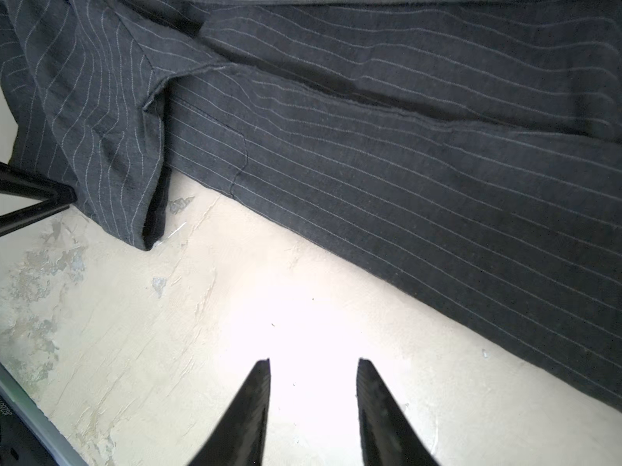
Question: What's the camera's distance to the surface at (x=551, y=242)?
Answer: 141 millimetres

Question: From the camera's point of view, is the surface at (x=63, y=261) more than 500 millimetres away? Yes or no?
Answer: no

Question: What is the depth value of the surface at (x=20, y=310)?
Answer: 297 millimetres

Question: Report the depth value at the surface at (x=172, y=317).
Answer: 233 millimetres

